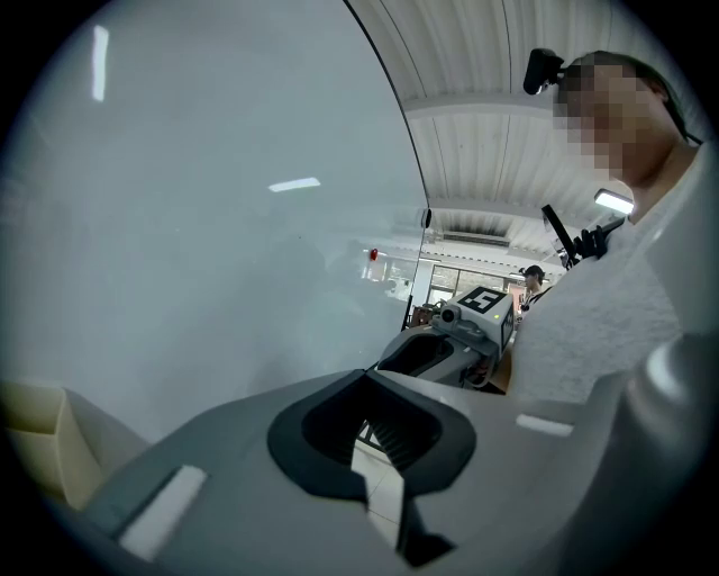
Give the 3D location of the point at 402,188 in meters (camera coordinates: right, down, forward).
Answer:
(0.150, -0.358, 0.556)

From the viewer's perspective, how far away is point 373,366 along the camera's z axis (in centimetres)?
61.4

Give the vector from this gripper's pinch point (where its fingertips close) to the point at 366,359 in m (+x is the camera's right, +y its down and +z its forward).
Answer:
(0.011, 0.193, 0.440)

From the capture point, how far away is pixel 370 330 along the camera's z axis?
52.9 cm

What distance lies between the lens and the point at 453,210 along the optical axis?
98.81 inches

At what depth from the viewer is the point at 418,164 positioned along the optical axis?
0.669m

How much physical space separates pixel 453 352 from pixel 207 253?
27.7 cm

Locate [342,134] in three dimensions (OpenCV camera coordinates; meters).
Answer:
(-0.036, -0.282, 0.251)

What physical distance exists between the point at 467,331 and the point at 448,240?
3.887 meters

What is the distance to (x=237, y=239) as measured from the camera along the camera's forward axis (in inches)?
6.07

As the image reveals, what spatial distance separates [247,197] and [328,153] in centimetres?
16.8

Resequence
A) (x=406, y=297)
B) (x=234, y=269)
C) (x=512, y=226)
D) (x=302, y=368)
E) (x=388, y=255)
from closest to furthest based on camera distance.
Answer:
(x=234, y=269), (x=302, y=368), (x=388, y=255), (x=406, y=297), (x=512, y=226)

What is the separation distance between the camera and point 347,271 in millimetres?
360

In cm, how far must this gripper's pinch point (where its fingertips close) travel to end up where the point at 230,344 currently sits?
16.6

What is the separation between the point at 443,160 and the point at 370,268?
230.5 cm

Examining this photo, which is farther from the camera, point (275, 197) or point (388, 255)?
point (388, 255)

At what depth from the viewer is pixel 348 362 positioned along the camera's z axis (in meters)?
0.437

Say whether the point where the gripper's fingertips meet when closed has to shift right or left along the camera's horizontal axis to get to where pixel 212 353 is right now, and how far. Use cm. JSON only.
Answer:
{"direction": "left", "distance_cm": 16.8}

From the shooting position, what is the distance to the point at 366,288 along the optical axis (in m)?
0.454

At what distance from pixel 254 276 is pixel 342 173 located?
0.784 ft

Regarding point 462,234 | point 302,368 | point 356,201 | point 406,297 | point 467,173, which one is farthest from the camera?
point 462,234

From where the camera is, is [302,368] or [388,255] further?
[388,255]

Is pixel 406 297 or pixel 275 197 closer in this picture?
pixel 275 197

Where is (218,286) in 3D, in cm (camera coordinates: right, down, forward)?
(-14.6, -0.1, 14.4)

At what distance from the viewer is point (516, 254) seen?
305.7 centimetres

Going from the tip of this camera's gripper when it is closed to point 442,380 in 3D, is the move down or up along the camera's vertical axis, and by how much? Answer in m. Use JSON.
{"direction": "down", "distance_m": 0.039}

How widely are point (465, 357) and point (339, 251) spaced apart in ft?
0.876
